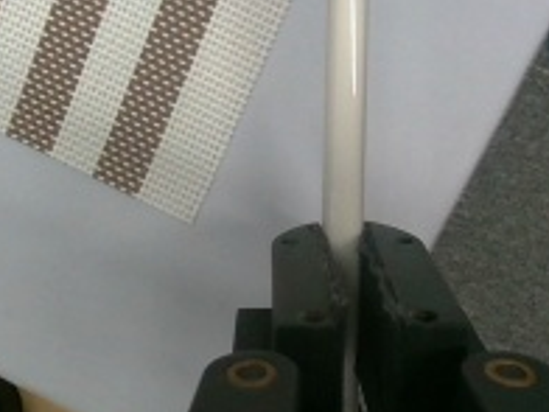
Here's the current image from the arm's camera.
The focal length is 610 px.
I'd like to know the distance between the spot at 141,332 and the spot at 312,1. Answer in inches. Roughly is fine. Roughly 3 in.
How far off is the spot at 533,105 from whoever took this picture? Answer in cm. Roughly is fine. Roughly 76 cm.
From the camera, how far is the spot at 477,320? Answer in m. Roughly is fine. That's 0.81 m.
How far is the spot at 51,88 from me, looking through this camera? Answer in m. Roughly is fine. It's 0.14 m away.
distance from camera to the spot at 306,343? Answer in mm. Maybe 74 mm.
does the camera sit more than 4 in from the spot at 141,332 yes
